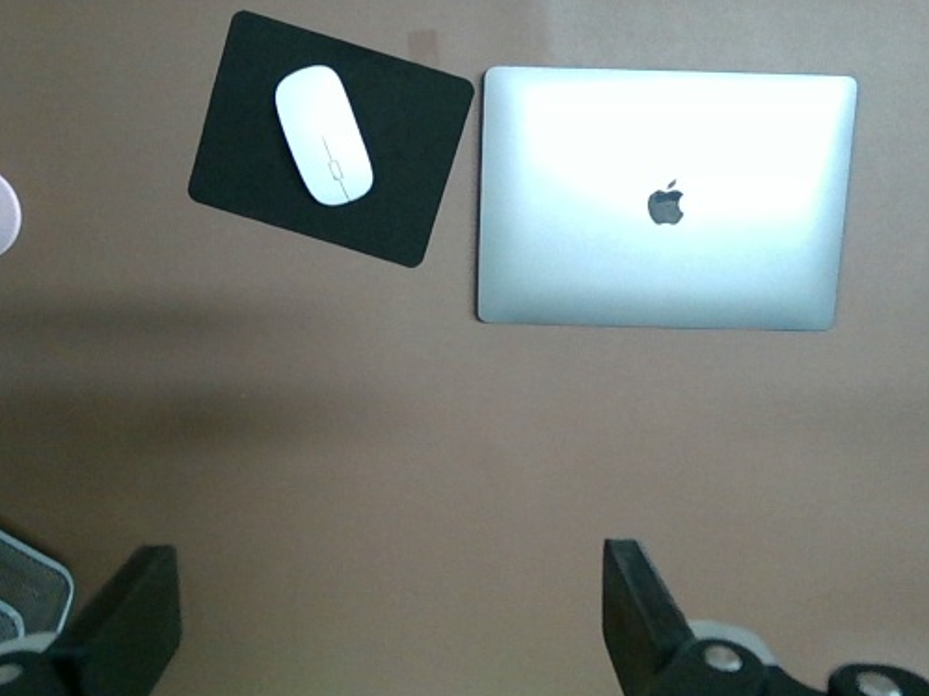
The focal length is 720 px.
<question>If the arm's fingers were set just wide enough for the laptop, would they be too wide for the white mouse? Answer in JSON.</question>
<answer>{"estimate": "yes"}</answer>
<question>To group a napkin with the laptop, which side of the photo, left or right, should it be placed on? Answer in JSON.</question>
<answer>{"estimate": "right"}</answer>
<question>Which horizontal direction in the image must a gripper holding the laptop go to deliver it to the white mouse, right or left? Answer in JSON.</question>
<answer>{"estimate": "left"}</answer>
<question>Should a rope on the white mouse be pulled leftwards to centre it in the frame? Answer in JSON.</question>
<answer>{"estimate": "no"}</answer>
